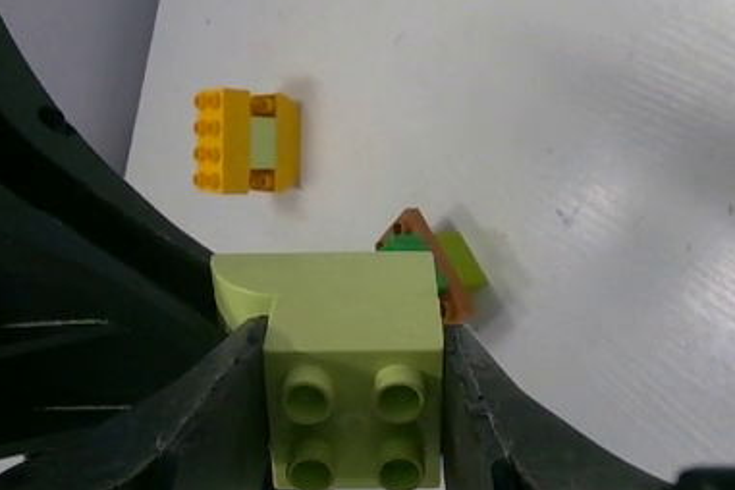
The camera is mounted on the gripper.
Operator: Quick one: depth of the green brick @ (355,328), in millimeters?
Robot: 135mm
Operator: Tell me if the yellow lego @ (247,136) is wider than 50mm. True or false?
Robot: true
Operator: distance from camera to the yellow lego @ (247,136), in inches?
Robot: 18.2in
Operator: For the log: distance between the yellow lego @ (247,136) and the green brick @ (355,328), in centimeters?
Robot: 34.6cm
